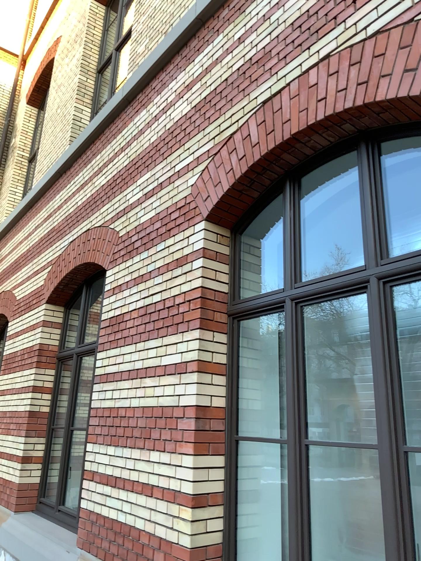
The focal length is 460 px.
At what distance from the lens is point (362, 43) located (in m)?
2.43

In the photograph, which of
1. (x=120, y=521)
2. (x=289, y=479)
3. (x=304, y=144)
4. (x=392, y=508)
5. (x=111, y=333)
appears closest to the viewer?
(x=392, y=508)

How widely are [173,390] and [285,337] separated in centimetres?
89

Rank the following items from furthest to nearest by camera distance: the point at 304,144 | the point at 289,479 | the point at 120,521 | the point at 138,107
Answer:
1. the point at 138,107
2. the point at 120,521
3. the point at 304,144
4. the point at 289,479

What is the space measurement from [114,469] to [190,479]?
0.92m

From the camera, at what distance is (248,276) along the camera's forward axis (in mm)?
3510

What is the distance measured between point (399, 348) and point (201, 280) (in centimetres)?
143

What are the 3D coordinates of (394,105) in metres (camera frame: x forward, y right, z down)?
(2.22, 0.88, -0.81)

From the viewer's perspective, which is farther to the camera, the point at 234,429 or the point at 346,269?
the point at 234,429

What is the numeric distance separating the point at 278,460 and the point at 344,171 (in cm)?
186

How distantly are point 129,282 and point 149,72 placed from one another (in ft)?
7.29

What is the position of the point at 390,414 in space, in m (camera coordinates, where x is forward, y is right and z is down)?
(2.11, 0.82, 0.63)

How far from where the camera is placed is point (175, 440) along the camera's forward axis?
299cm

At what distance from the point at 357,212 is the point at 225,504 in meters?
2.12

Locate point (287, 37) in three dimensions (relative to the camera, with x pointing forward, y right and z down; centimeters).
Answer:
(294, 49, -150)

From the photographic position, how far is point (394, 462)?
206cm

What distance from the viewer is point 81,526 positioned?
148 inches

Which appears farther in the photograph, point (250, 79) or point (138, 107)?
point (138, 107)

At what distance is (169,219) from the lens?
12.2ft

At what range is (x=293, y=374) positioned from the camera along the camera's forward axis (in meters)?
2.61

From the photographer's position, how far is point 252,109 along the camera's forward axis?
3.14 metres

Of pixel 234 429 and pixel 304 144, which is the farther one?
pixel 234 429

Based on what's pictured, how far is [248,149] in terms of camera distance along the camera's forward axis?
9.97ft
